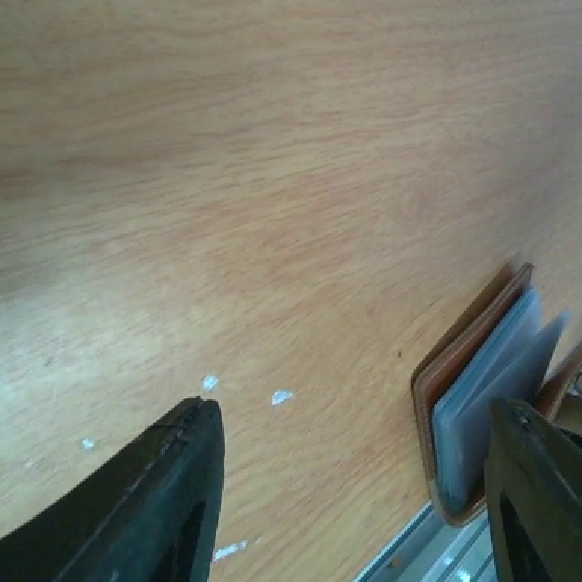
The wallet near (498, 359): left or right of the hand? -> right
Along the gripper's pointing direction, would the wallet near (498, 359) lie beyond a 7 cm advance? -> Yep
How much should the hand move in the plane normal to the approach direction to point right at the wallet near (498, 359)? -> 6.4 cm right, 10.1 cm down
